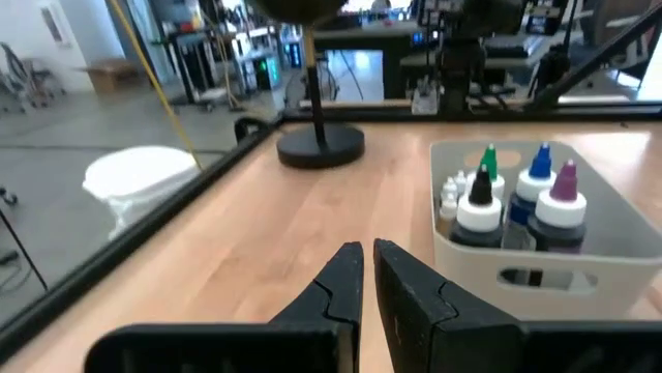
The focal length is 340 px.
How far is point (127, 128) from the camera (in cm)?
383.3
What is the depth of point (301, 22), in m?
0.468
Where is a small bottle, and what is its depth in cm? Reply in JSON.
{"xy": [536, 177], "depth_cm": 25.0}
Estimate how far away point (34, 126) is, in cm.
429.2
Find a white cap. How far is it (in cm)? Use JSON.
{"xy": [479, 218], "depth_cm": 22.0}
